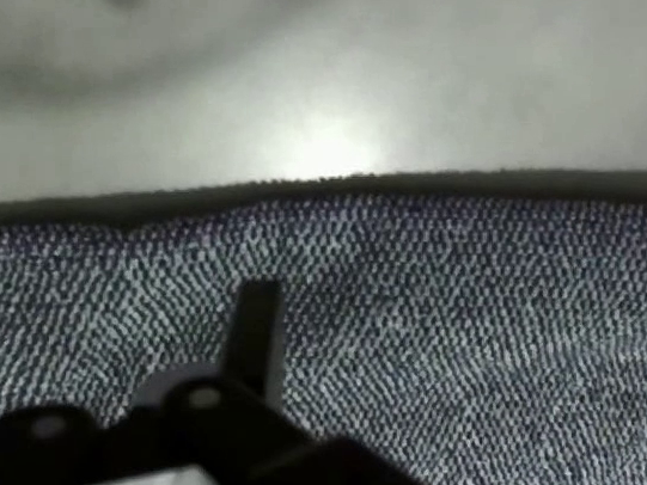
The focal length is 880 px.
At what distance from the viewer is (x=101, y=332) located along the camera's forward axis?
26.8 cm

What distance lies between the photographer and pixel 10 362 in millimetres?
270

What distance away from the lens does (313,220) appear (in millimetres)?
265

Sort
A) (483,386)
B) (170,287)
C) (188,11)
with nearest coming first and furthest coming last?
(188,11) < (170,287) < (483,386)

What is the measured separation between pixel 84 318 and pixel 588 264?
15.5 cm

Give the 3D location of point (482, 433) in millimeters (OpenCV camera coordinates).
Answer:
(56, 67, 308)

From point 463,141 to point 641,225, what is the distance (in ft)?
0.20

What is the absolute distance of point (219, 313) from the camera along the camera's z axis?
272 millimetres

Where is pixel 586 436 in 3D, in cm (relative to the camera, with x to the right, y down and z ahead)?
(9.5, 7.0, 31.5)

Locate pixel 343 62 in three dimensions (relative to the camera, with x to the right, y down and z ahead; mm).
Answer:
(6, -53, 256)

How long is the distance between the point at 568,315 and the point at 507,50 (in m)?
0.09

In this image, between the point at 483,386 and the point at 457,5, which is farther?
the point at 483,386

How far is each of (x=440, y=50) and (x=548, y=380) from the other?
12.3cm

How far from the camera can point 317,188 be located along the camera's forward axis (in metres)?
0.27

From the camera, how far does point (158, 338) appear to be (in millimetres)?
272

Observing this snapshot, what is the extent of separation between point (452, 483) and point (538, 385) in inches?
1.84

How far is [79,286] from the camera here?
0.26 m

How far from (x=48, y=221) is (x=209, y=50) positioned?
70 mm

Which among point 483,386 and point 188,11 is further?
point 483,386

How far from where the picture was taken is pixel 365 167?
0.27m

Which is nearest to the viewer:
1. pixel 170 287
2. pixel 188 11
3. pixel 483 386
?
pixel 188 11

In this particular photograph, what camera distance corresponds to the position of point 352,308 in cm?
26.9

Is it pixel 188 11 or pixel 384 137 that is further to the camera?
pixel 384 137
